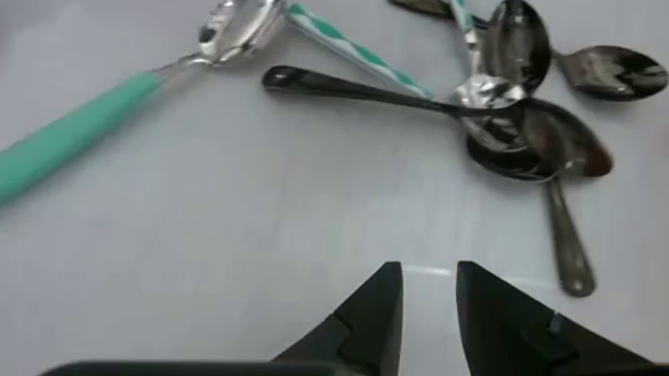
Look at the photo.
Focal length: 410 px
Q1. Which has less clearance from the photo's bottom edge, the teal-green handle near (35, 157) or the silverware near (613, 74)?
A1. The teal-green handle.

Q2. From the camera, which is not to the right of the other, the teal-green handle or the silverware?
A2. The teal-green handle.

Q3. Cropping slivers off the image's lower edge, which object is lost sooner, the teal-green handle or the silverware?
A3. The teal-green handle.

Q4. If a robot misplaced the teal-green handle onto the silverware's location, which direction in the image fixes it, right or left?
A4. Left.

